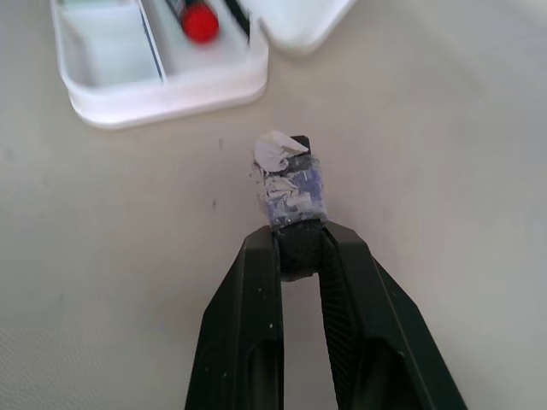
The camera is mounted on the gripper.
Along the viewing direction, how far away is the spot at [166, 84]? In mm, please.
It's roughly 133 mm from the lens.

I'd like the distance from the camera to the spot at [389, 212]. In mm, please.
Approximately 119 mm.

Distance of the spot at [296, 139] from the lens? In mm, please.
That's 98 mm.

